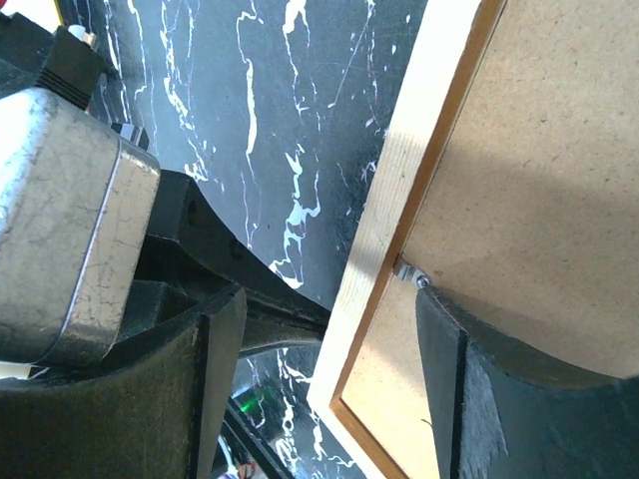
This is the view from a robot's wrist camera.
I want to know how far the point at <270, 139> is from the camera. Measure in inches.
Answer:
8.5
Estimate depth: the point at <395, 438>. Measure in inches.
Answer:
7.6
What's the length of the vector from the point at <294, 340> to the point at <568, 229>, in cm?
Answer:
12.1
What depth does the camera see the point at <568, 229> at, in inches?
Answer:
4.1
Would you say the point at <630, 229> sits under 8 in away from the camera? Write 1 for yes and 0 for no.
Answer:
1
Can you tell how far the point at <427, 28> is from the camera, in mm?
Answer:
114
